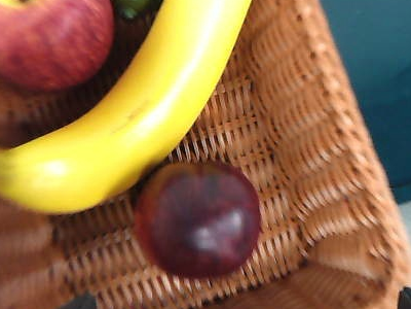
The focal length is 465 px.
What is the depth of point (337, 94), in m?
0.234
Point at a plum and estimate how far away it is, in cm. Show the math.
Pixel: (197, 219)
Endpoints: (135, 221), (260, 221)
Size in the image = 260 − 135 = 125 px
Physical size ≈ 5.9 cm
Distance = focal length × physical size ÷ size in the image = 465 × 5.9 ÷ 125 = 21.9 cm
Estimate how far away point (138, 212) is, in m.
0.221
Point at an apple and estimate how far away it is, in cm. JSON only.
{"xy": [28, 11], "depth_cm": 20.1}
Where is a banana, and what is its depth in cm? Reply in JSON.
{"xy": [135, 97], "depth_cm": 22.8}
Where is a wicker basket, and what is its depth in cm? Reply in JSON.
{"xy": [343, 160], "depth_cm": 23.6}
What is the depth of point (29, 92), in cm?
25.3
